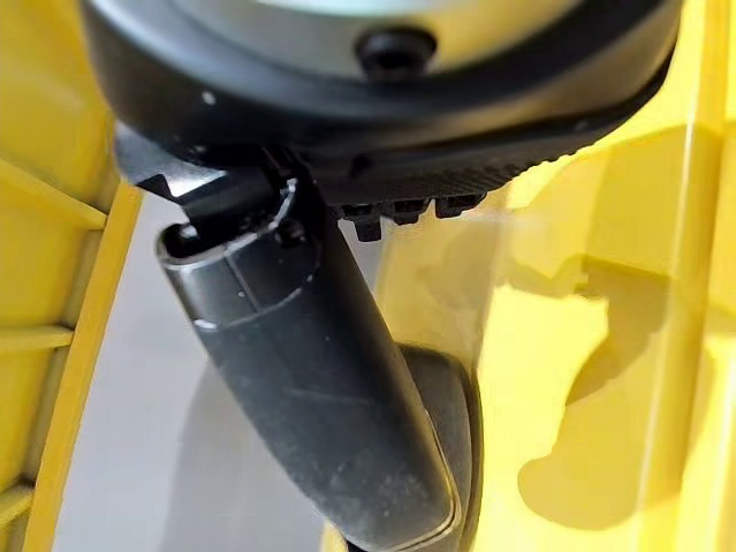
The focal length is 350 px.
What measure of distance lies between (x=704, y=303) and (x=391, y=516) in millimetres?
127

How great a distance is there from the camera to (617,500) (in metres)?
0.12

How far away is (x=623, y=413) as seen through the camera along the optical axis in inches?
4.95

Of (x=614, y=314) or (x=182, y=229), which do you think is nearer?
(x=182, y=229)

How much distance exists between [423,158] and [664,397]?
123mm

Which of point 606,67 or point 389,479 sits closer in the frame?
point 606,67

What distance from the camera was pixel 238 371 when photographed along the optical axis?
0.06 m

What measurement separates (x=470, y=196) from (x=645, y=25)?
0.05 metres

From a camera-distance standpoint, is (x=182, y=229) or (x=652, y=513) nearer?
(x=182, y=229)

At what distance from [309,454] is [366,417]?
0.01 m

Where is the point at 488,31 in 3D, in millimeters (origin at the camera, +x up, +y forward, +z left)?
(33, 48, -16)

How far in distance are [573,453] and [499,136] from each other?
0.13 m

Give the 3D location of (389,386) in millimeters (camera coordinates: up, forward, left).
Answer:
(-24, 75, -5)

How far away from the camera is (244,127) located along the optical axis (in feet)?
0.17

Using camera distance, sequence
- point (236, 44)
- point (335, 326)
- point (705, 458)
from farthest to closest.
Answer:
point (705, 458)
point (335, 326)
point (236, 44)

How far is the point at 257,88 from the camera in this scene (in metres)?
0.05

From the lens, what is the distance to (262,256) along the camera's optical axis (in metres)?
0.06

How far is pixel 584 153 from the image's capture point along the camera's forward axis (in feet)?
0.53

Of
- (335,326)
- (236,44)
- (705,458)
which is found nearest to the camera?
(236,44)

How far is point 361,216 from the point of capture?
95 mm

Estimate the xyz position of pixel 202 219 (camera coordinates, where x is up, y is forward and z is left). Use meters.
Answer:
(0.010, 0.062, 0.029)

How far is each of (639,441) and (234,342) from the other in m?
0.14

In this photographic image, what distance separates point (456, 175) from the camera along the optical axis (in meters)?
0.08
